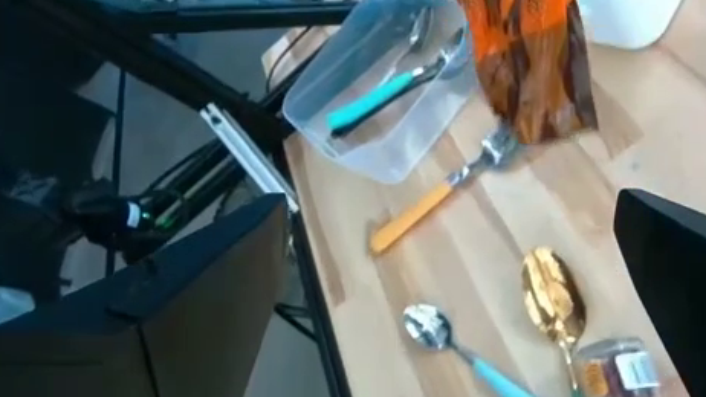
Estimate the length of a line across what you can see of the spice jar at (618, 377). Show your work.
Physical span ≈ 4.1 cm
Edge pixels: (583, 388), (653, 367)
Apparent span = sqrt((653 - 583)^2 + (388 - 367)^2) = 73 px
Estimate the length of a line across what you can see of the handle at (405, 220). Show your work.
Physical span ≈ 9.5 cm
Edge pixels: (371, 248), (450, 185)
Apparent span = sqrt((450 - 371)^2 + (248 - 185)^2) = 101 px
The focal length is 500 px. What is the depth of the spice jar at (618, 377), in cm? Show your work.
Depth = focal length * physical span / apparent span = 500 * 4.1 / 73 = 28.1 cm
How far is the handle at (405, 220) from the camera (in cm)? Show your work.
Depth = focal length * physical span / apparent span = 500 * 9.5 / 101 = 47.0 cm
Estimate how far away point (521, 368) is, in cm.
34.7
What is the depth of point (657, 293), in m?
0.09
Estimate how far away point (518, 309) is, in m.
0.37
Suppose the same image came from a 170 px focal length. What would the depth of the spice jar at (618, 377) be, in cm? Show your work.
Depth = focal length * physical span / apparent span = 170 * 4.1 / 73 = 9.5 cm
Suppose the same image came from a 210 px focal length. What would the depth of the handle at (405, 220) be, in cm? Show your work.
Depth = focal length * physical span / apparent span = 210 * 9.5 / 101 = 19.8 cm
